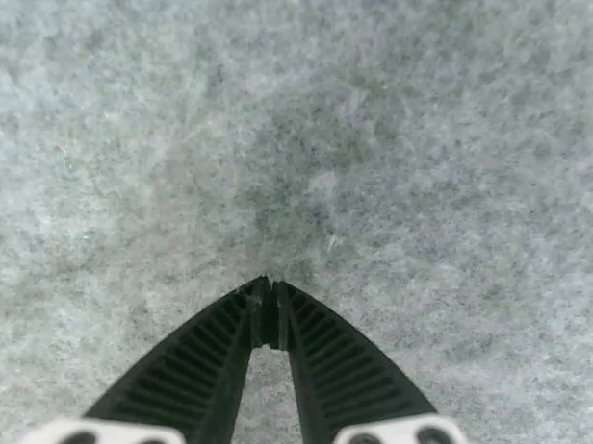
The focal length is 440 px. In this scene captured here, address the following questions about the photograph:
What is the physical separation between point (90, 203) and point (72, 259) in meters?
0.019

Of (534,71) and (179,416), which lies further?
(534,71)

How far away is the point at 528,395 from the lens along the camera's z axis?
15.0cm

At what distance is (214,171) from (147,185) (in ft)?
0.066

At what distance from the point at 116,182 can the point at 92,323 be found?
4.8 cm

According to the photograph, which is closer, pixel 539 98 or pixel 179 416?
pixel 179 416

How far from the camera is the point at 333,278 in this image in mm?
138

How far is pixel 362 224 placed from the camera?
13.4 centimetres

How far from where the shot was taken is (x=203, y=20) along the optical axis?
0.383 feet

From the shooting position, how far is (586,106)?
0.127 meters

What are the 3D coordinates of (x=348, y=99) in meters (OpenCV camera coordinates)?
(0.015, -0.035, 0.125)

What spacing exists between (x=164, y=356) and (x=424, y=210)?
8.4 cm

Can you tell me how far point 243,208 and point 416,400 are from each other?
72 millimetres

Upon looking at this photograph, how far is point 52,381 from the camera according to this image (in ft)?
0.479

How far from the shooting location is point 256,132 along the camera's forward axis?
4.95 inches

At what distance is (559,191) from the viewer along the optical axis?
13.2cm

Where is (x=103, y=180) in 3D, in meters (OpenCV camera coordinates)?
(-0.057, -0.012, 0.128)

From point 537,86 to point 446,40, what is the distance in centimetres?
3.0

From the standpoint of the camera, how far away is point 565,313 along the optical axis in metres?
0.142

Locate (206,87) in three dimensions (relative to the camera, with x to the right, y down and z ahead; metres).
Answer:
(-0.025, -0.038, 0.122)
